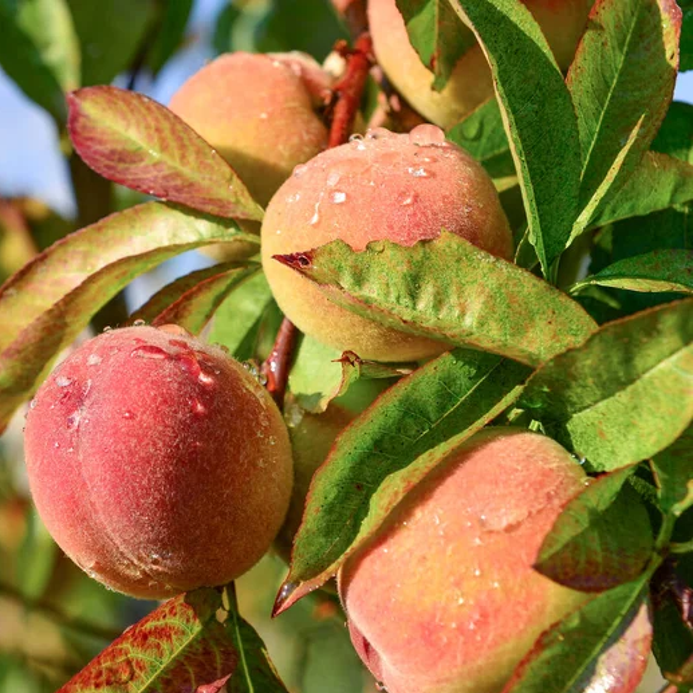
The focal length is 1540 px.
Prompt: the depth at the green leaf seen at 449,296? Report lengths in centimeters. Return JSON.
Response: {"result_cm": 34.0}

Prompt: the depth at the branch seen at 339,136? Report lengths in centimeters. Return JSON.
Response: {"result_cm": 44.0}

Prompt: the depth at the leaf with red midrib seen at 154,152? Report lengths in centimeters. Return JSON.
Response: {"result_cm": 42.6}

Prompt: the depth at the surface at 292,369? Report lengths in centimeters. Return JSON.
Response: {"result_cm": 41.6}

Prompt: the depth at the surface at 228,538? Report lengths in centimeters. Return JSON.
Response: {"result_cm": 37.1}

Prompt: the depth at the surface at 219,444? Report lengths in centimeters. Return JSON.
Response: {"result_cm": 36.7}

